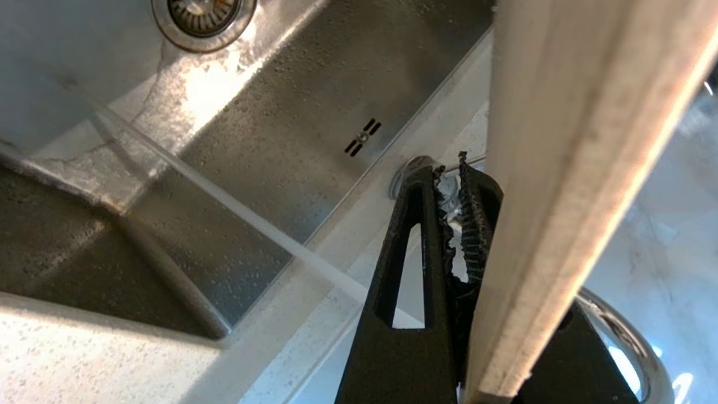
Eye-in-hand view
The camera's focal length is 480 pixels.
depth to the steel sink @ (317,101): 22 inches
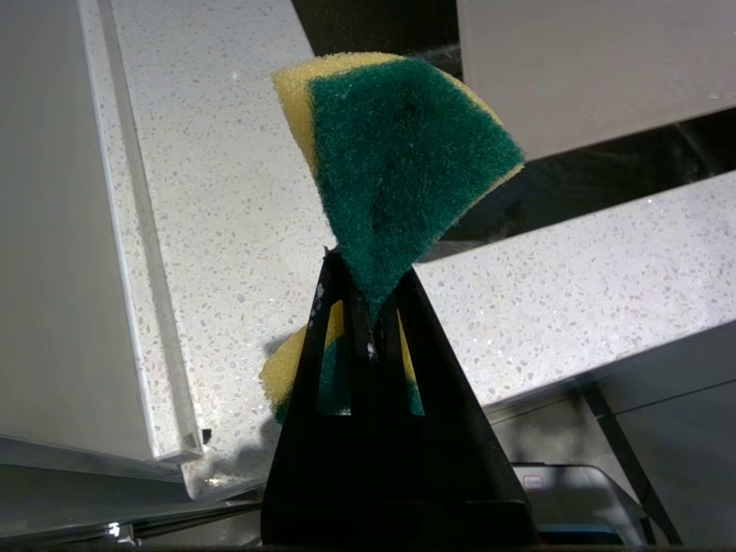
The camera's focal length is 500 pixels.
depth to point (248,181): 14 inches
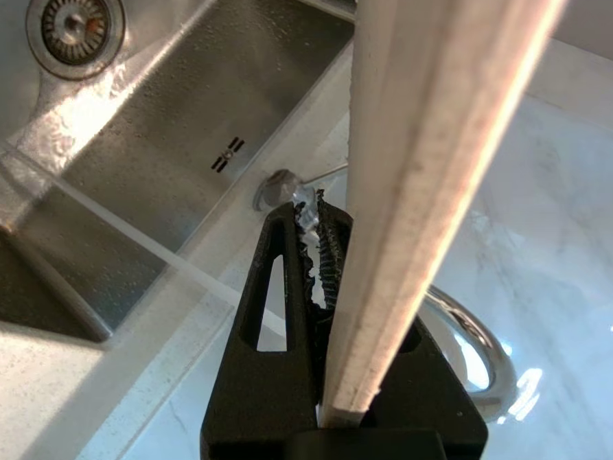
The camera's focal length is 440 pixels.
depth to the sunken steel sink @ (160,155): 21 inches
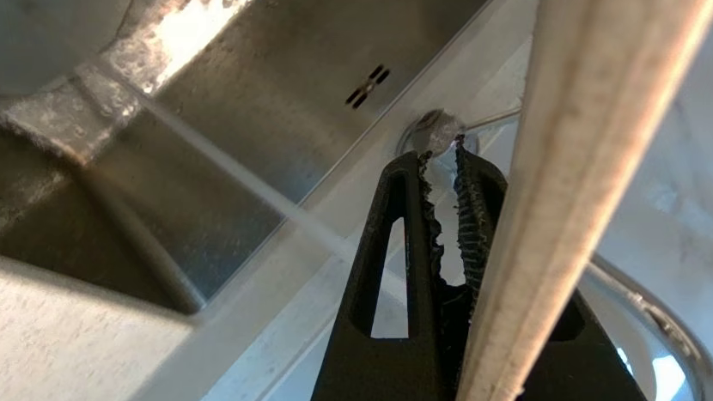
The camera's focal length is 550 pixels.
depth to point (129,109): 22 inches
